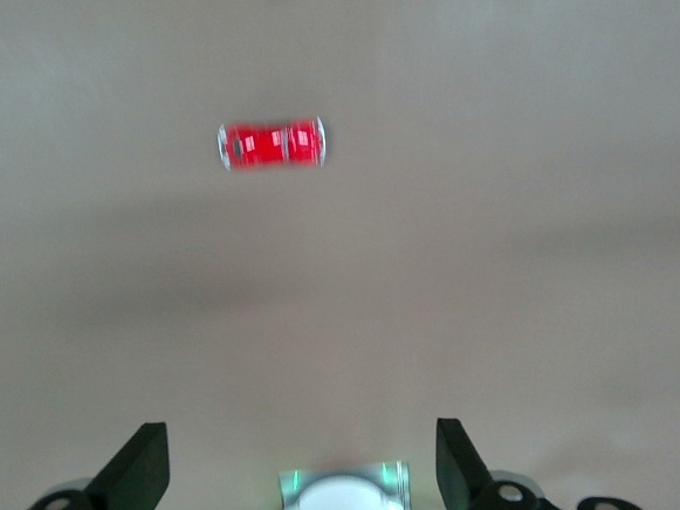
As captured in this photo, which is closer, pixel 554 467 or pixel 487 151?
pixel 487 151

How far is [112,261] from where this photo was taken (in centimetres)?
54.7

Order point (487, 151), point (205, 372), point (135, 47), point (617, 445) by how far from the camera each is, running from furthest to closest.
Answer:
1. point (617, 445)
2. point (205, 372)
3. point (487, 151)
4. point (135, 47)

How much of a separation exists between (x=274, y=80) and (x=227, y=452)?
517 millimetres

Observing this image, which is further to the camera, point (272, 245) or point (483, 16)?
point (272, 245)

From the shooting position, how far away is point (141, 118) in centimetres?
49.0

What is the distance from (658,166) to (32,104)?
2.321 ft

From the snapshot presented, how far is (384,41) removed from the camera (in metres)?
0.47

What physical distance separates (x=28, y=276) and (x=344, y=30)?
47.5 centimetres

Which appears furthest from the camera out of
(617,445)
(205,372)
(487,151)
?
(617,445)

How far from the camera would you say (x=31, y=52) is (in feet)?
1.52

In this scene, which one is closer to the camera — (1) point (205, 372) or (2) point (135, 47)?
(2) point (135, 47)

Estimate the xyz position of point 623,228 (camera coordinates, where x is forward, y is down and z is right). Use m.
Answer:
(0.556, -0.032, 0.347)

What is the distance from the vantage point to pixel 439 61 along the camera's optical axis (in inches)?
18.95

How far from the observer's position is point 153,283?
1.836 feet

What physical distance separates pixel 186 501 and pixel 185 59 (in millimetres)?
631

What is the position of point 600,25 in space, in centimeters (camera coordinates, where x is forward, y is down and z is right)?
(47.5, -24.0, 27.3)

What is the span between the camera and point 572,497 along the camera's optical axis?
0.72 m

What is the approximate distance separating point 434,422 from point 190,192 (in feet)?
1.51

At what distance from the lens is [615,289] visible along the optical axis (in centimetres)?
58.6

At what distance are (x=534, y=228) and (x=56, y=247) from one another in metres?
0.58

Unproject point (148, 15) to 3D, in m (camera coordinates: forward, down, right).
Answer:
(0.455, -0.243, -0.195)

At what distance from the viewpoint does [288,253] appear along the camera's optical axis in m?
0.55
